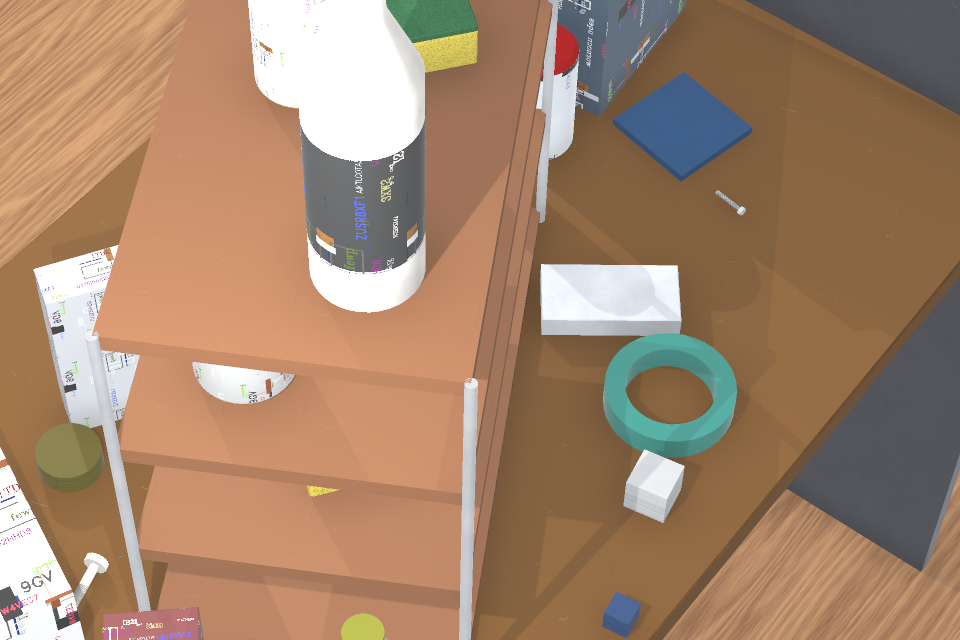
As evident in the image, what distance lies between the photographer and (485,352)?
5.460 feet

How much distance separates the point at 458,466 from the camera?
1.607 meters

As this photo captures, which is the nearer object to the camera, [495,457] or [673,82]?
[495,457]

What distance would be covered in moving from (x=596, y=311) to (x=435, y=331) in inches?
20.01

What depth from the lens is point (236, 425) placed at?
162.4cm

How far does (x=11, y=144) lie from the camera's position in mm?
3082

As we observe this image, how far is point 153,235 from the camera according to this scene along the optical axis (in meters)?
1.555

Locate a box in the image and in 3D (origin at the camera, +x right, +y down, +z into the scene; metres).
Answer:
(609,299), at (0.110, -0.017, 2.012)

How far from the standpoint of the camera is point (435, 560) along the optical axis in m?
1.713

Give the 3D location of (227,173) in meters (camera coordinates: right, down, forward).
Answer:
(-0.170, -0.099, 1.588)

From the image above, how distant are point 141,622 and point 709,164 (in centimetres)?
77.2

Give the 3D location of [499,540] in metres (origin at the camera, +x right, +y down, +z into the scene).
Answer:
(0.016, 0.177, 1.894)

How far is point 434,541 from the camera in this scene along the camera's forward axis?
5.653ft

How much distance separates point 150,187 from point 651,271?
58.4 cm

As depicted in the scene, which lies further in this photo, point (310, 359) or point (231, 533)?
point (231, 533)

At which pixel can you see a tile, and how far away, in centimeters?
[682,126], 215.1 centimeters

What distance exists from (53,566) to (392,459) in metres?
0.278

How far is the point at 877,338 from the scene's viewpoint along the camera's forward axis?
2021 mm

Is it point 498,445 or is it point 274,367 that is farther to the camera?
point 498,445
